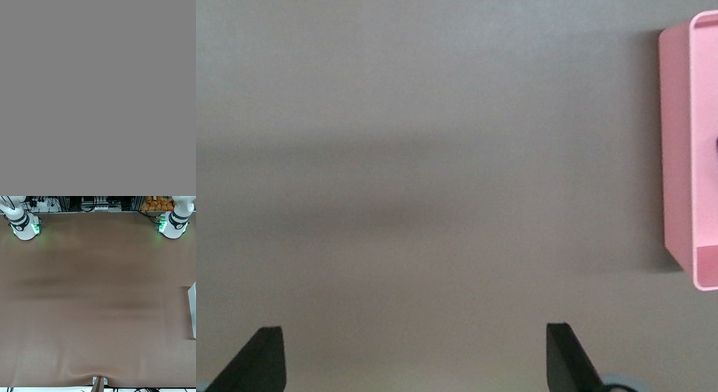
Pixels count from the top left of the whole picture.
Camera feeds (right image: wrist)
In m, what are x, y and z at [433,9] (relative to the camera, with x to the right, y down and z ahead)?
(-0.030, -0.237, 0.554)

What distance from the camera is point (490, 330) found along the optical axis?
0.678m

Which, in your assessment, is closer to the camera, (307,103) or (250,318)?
(307,103)

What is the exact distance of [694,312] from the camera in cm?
66.4

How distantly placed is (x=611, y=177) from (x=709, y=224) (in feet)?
0.501

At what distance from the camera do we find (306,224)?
0.637 meters

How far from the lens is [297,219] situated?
63.5cm

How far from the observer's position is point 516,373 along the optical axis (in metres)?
0.698

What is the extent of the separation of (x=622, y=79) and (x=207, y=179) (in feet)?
1.921

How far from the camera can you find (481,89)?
580mm

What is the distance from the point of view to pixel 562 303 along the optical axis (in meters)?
0.664

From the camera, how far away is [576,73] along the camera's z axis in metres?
0.573

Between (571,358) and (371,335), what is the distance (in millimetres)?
603

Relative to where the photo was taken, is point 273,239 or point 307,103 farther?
point 273,239

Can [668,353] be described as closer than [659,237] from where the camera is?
No

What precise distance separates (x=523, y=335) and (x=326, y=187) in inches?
14.23

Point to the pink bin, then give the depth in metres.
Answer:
(677, 156), 0.547 metres

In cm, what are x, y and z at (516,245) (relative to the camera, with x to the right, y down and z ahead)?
(8.4, 6.9, 63.9)
